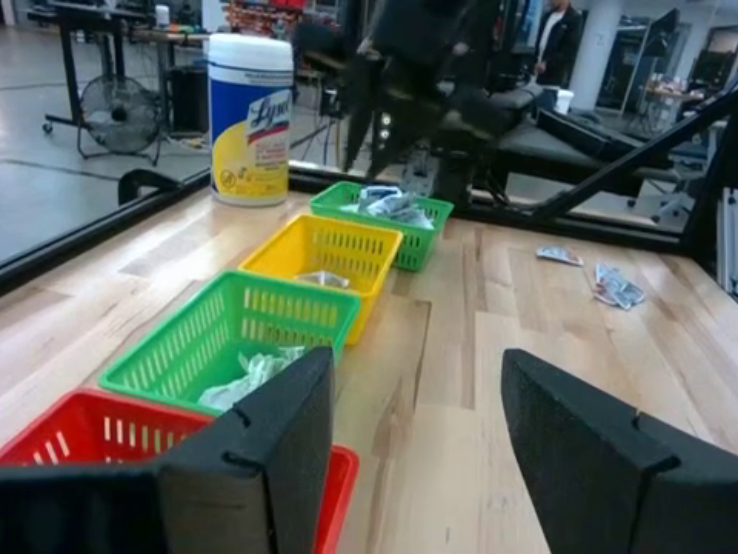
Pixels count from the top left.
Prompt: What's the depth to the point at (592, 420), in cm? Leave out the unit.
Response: 7.2

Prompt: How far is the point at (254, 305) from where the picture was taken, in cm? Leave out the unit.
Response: 40.4

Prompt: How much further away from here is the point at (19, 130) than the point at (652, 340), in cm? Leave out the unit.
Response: 290.4

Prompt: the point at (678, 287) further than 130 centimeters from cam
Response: no

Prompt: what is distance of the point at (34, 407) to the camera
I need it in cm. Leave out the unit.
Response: 33.6

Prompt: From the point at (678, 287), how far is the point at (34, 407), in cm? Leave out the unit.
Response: 70.0

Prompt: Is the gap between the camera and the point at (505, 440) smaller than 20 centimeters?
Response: no

